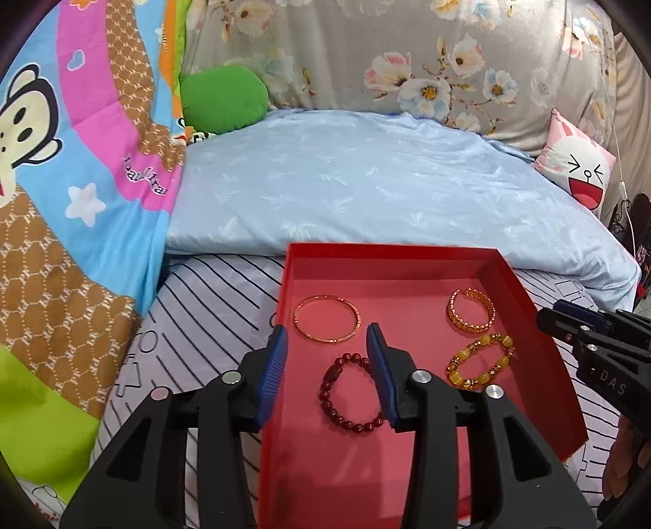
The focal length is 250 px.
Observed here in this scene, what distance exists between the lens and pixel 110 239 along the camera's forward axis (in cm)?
23.1

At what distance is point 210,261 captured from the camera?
28.5cm

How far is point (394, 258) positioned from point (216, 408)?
221 millimetres

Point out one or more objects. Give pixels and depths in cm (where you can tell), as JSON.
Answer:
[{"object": "green cushion", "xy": [224, 98], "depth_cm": 62.7}, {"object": "pink face cushion", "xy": [576, 171]}, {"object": "thin gold bangle", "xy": [326, 298]}, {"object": "cartoon blanket", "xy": [61, 204]}, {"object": "dark red bead bracelet", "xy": [326, 392]}, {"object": "yellow bead bracelet", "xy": [457, 359]}]

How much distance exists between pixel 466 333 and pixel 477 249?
0.309 ft

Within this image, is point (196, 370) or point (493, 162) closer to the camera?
point (196, 370)

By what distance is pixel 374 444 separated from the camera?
14.4 cm

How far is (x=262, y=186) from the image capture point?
350 mm

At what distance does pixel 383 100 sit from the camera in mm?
800

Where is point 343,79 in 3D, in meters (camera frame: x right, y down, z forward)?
(0.065, -0.685, 0.742)

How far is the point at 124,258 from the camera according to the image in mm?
233

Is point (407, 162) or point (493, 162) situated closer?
point (407, 162)

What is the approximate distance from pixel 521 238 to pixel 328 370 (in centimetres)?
33.7

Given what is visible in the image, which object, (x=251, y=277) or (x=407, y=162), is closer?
(x=251, y=277)

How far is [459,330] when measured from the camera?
0.718ft

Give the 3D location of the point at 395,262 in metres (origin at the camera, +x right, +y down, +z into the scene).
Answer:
(0.073, -0.002, 0.253)

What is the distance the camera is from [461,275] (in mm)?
265

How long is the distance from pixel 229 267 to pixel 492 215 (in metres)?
0.397
